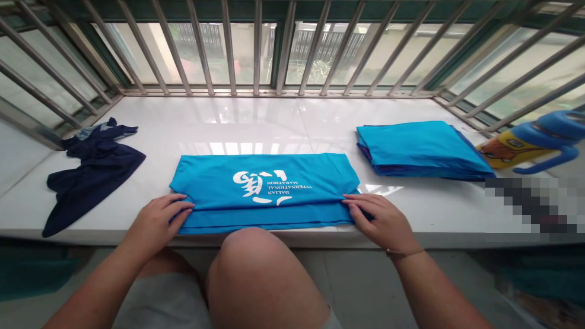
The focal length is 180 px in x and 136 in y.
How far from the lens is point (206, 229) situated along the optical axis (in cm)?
40.5

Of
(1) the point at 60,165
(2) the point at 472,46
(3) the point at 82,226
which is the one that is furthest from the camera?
(2) the point at 472,46

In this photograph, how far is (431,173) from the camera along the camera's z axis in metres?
0.58

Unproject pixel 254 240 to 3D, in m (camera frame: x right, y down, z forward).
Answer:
(-0.071, 0.173, 0.350)

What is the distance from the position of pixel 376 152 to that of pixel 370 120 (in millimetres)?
478

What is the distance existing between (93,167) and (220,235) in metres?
0.42

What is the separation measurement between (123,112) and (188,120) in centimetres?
29.7

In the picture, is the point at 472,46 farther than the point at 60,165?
Yes

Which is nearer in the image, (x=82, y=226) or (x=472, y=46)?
(x=82, y=226)

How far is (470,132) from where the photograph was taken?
0.82 meters

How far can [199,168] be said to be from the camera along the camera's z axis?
0.48 m

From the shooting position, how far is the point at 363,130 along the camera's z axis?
0.66m

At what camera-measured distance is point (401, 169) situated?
56.0 cm

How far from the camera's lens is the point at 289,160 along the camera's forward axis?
555 mm

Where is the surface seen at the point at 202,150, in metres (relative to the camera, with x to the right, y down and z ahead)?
(-0.642, -0.129, 1.209)

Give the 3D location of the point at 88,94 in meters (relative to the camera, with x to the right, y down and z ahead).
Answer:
(-0.768, -0.341, 0.507)

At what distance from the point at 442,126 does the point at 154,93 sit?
1076mm

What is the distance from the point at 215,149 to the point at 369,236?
106.6 cm

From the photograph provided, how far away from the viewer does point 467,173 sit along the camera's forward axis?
1.882 feet

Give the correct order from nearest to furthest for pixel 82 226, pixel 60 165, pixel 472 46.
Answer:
pixel 82 226 → pixel 60 165 → pixel 472 46

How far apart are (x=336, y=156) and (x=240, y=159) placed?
0.941 feet

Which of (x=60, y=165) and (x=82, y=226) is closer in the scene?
(x=82, y=226)

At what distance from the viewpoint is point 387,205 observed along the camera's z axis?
0.46m
